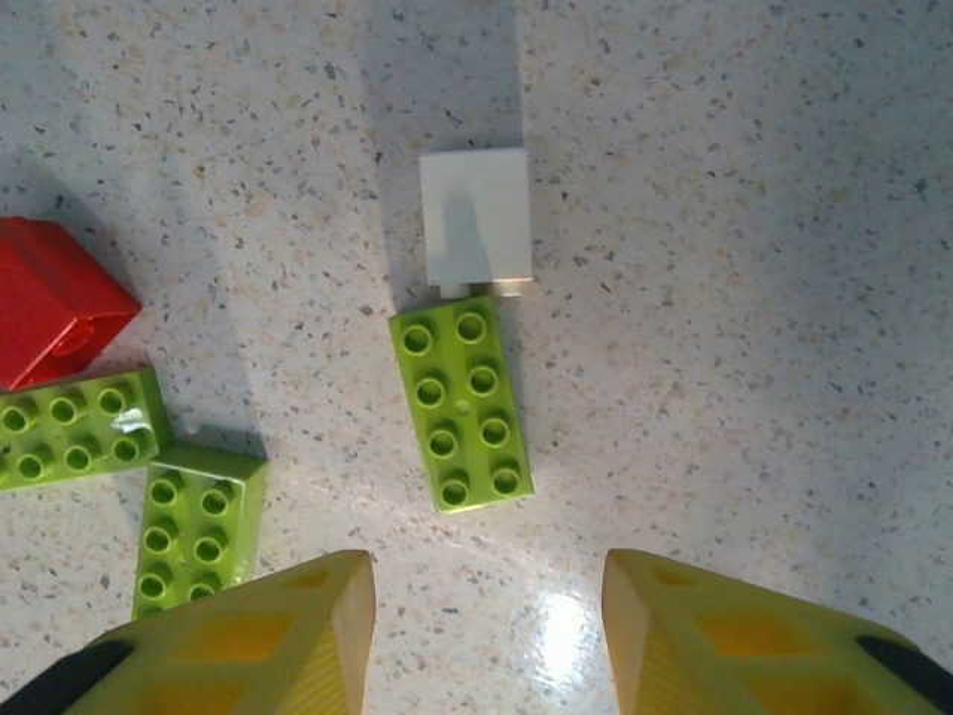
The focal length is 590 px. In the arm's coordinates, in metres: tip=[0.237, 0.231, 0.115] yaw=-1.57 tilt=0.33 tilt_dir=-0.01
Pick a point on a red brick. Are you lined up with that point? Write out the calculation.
Red brick: pixel (52, 322)
Going straight down, the gripper lands at: (484, 443)
Error right in the picture ≈ -0.119 m
Error up in the picture ≈ 0.038 m
Picture right, in the arm's axes = (cos(yaw), sin(yaw)) = (cos(-1.57), sin(-1.57)) = (0.001, -1.000)
Picture up, in the arm's axes = (-sin(yaw), cos(yaw)) = (1.000, 0.001)
Move = error right × picture right + error up × picture up = -0.119 × (0.001, -1.000) + 0.038 × (1.000, 0.001) = (0.038, 0.119) m
Goal = tip + move = (0.237, 0.231) + (0.038, 0.119) = (0.275, 0.350) m
Distance to move = √(0.038² + 0.119²) = 0.125 m
Lined up (within 0.02 m)? 0.125 ≥ 0.02, so no
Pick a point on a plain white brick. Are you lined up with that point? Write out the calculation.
Plain white brick: pixel (475, 216)
Going straight down, the gripper lands at: (484, 443)
Error right in the picture ≈ -0.002 m
Error up in the picture ≈ 0.067 m
Picture right, in the arm's axes = (cos(yaw), sin(yaw)) = (cos(-1.57), sin(-1.57)) = (0.001, -1.000)
Picture up, in the arm's axes = (-sin(yaw), cos(yaw)) = (1.000, 0.001)
Move = error right × picture right + error up × picture up = -0.002 × (0.001, -1.000) + 0.067 × (1.000, 0.001) = (0.067, 0.002) m
Goal = tip + move = (0.237, 0.231) + (0.067, 0.002) = (0.304, 0.233) m
Distance to move = √(0.067² + 0.002²) = 0.067 m
Lined up (within 0.02 m)? 0.067 ≥ 0.02, so no
